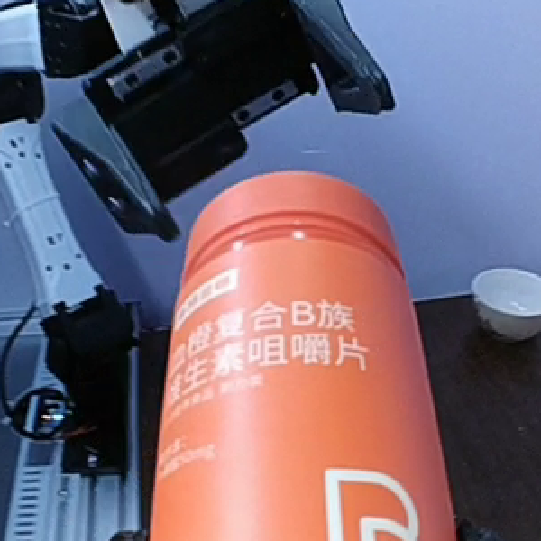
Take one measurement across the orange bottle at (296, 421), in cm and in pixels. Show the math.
True span ≈ 4.6 cm
Opposite edges: (161, 421), (437, 421)
Span in the image = 437 - 161 = 276 px
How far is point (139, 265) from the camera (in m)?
0.816
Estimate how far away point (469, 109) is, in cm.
81.7
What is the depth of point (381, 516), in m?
0.074
